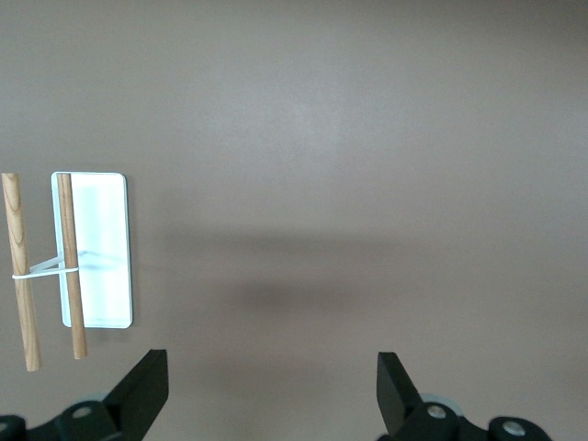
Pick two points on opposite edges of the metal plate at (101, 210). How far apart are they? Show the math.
True size ≈ 23.6 cm
Opposite edges: (88, 173), (96, 327)
Apparent size = sqrt((96 - 88)^2 + (327 - 173)^2) = 154 px
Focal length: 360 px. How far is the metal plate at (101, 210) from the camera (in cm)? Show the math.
Depth = focal length * true size / apparent size = 360 * 23.6 / 154 = 55.2 cm
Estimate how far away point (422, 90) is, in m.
0.500
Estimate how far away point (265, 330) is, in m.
0.558
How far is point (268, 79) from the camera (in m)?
0.499
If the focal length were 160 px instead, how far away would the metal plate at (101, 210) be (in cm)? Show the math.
Depth = focal length * true size / apparent size = 160 * 23.6 / 154 = 24.5 cm
